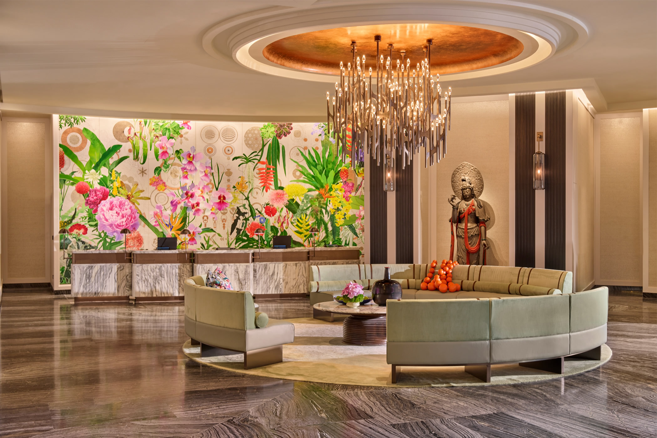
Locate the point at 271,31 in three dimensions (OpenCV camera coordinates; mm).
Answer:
(-625, -2068, 6336)

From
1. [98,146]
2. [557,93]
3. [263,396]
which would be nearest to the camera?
[263,396]

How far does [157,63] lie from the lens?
25.7 feet

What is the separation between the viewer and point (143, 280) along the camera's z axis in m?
10.9

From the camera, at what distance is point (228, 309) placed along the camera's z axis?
6172 mm

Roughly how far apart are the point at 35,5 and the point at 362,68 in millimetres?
3772

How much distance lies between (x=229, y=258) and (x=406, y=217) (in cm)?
348

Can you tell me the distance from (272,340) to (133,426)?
2.04m

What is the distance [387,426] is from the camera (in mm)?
4445

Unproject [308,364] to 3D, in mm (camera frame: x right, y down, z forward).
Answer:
(-212, 1582, 6238)

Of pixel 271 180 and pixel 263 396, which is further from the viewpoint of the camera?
pixel 271 180

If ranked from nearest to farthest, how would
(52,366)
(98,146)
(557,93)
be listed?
(52,366), (557,93), (98,146)

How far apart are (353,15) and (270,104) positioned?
4.90 meters

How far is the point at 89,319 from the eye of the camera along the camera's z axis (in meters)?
9.05

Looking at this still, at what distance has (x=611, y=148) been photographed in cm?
1215

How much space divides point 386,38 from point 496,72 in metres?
2.08

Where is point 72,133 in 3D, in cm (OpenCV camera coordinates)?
(-512, -171, 1152)

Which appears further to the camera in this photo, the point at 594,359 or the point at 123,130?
the point at 123,130

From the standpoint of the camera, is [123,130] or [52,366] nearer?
[52,366]

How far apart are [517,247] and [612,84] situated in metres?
3.10

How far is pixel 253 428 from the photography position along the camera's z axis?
4.43 m

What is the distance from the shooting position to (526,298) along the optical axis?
5.68 m

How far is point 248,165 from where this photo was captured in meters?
12.3
